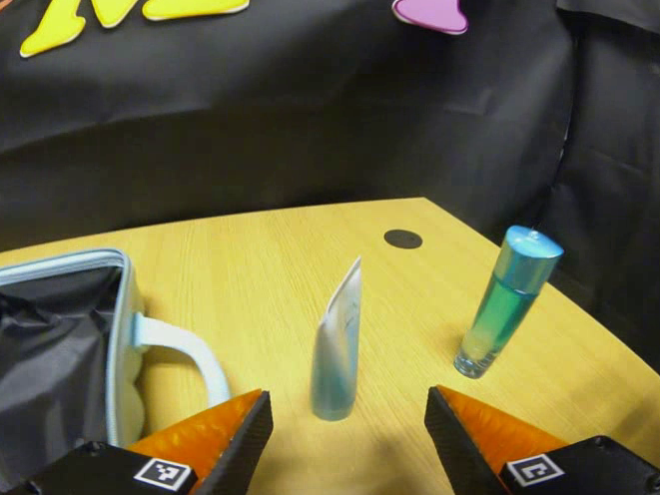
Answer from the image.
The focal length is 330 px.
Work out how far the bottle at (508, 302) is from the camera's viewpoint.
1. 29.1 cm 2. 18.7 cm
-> 2.
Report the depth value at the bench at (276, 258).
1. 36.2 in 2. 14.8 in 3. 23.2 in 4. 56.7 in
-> 2.
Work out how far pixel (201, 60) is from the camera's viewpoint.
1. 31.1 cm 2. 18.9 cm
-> 1.
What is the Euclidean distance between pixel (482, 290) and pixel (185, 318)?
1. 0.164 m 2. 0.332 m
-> 2.
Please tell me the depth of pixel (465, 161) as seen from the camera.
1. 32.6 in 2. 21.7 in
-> 2.
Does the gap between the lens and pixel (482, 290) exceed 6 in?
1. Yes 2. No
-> 1.
